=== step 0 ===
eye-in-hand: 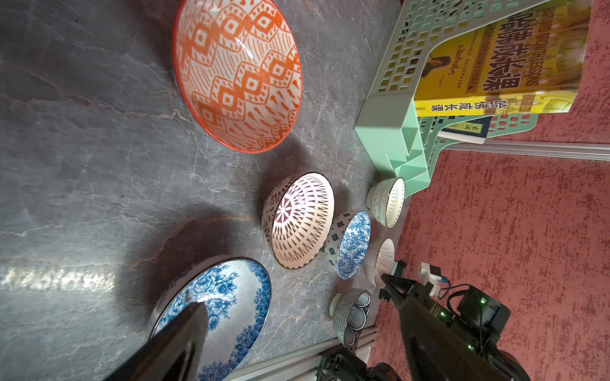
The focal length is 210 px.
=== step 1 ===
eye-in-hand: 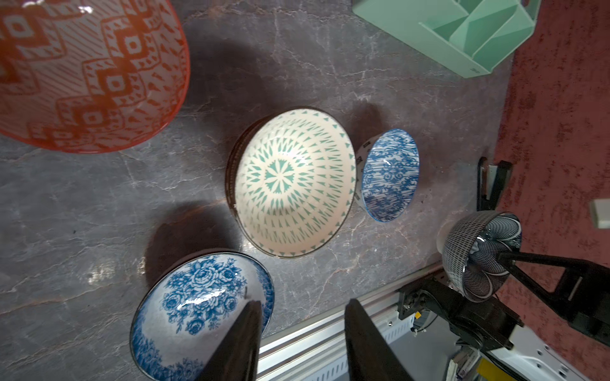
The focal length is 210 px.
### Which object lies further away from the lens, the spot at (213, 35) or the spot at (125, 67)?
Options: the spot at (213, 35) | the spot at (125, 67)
the spot at (213, 35)

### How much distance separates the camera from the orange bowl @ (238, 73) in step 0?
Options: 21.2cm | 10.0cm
21.2cm

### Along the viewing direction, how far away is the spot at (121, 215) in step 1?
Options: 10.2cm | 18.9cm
18.9cm

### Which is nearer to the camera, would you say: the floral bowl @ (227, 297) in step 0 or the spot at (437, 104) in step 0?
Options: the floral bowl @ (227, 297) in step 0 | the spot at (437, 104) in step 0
the floral bowl @ (227, 297) in step 0

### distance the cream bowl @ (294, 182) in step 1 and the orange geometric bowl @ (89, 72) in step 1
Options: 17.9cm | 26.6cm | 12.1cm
17.9cm

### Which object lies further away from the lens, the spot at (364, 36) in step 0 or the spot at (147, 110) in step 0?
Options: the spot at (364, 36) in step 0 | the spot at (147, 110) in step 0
the spot at (364, 36) in step 0

